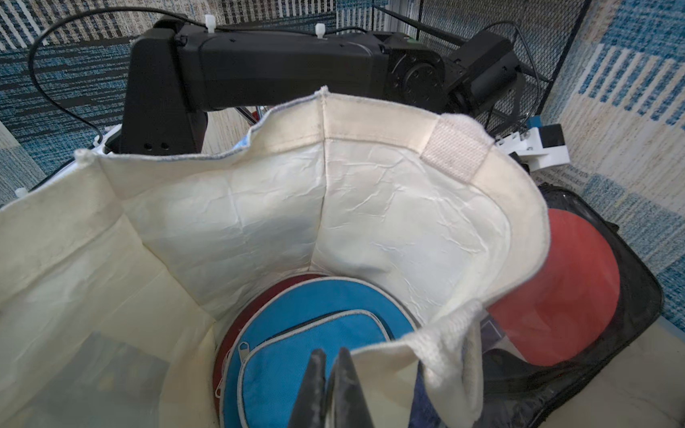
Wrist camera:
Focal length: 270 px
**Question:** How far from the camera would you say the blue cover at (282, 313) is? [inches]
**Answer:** 12.1in.

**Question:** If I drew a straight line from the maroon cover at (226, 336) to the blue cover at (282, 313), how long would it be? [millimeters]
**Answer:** 68mm.

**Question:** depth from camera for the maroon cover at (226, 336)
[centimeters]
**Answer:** 30.5cm.

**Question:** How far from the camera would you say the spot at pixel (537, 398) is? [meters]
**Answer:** 0.302m.

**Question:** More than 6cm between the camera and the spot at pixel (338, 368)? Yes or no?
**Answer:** Yes.

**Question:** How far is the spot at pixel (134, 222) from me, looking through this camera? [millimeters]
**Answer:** 188mm.

